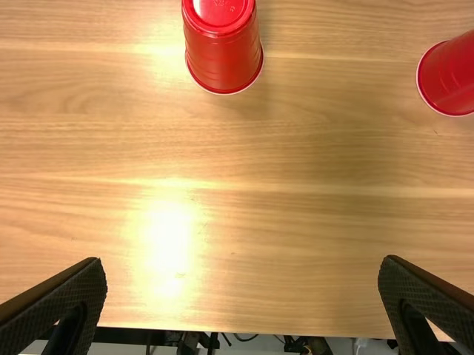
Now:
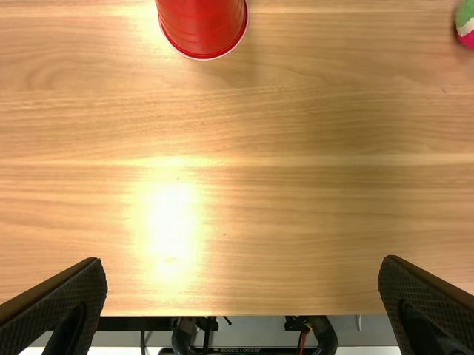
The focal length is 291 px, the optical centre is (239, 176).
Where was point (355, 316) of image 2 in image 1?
[353, 341]
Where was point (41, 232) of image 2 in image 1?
[61, 243]
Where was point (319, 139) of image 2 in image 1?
[323, 169]
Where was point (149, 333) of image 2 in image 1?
[154, 347]
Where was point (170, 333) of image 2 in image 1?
[175, 348]
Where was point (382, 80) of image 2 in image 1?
[380, 119]
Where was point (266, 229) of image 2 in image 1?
[272, 250]
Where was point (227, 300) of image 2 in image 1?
[231, 317]
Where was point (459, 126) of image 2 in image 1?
[450, 163]
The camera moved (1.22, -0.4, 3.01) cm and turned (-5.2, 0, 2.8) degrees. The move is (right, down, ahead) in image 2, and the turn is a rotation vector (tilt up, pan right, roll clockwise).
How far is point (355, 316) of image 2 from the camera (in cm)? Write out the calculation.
In image 1: (353, 341)
Lens distortion: small
Corrected for the turn = (353, 341) rotated by (5.2, 0, -2.8) degrees = (355, 302)
Parallax in y = 302 - 316 = -14 px
Pixels from centre = 302 - 176 = 126 px
Depth = (focal length × move down - pixels from centre × move ahead) / parallax = (291 × (-0.4) - 126 × 3.01) / (-14) = (-116.4 - 379.26) / (-14) = -495.66 / (-14) = 35.4 cm
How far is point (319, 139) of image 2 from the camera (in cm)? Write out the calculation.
In image 1: (323, 169)
Lens distortion: small
Corrected for the turn = (323, 169) rotated by (5.2, 0, -2.8) degrees = (322, 138)
Parallax in x = 322 - 319 = 3 px, too small to triangulate
Depth ≈ 32.2 cm
